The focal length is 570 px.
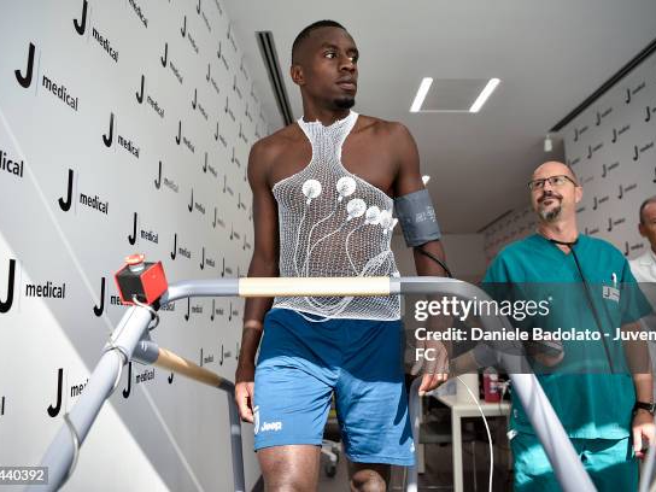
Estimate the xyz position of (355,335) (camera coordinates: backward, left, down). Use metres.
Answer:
(-1.25, -0.06, 0.20)

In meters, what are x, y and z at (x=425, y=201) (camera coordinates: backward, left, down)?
(-1.34, -0.23, -0.10)

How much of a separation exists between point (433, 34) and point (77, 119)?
9.38ft

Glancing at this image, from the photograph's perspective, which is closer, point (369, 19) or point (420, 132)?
point (369, 19)

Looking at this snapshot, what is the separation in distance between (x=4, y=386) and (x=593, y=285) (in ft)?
5.27

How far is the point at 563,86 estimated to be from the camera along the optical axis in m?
4.72

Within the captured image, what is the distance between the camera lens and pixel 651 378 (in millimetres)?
1739

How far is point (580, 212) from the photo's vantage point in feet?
18.5

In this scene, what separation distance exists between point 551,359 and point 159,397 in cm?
137

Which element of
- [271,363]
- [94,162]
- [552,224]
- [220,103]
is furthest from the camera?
[220,103]

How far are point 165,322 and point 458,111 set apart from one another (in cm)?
383

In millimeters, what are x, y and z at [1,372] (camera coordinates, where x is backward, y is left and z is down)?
(-1146, 647, 250)

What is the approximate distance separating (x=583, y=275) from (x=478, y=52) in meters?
2.66

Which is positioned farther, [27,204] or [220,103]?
[220,103]

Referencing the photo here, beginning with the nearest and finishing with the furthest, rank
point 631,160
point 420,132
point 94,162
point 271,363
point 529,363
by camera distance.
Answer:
point 529,363, point 271,363, point 94,162, point 631,160, point 420,132

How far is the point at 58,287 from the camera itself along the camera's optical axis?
1.37 m

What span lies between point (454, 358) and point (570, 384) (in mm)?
768

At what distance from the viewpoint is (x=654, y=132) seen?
4248mm

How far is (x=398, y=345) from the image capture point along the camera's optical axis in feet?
4.27

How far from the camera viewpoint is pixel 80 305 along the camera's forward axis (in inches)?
58.0

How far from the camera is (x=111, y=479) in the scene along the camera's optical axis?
1.61 meters

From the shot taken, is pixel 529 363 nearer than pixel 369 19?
Yes

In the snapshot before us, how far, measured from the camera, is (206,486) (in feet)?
8.78
